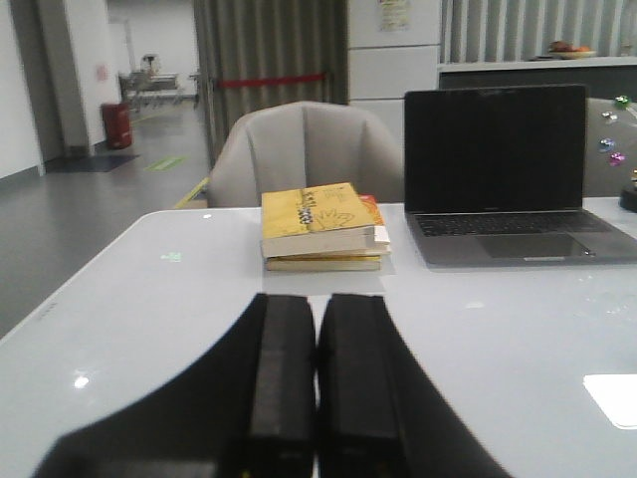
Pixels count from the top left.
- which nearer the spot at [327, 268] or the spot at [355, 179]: The spot at [327, 268]
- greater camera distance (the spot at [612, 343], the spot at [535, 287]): The spot at [535, 287]
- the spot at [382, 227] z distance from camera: 0.690 m
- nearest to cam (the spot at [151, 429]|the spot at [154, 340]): The spot at [151, 429]
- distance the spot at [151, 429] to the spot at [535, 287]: 0.592 m
